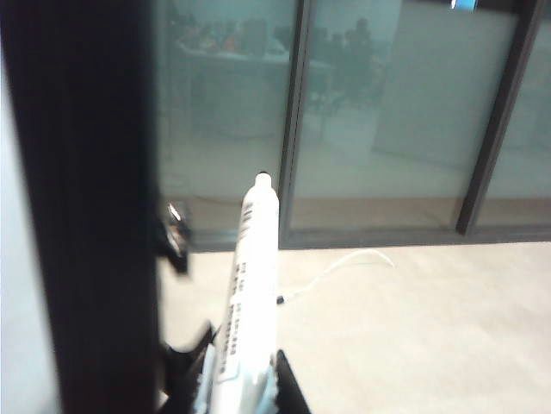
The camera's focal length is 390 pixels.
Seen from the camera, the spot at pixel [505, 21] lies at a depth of 1.71 m.
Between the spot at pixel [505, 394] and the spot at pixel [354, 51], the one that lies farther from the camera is the spot at pixel [354, 51].
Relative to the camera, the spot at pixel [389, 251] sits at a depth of 2.04 m.
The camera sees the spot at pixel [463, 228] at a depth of 2.16 m.
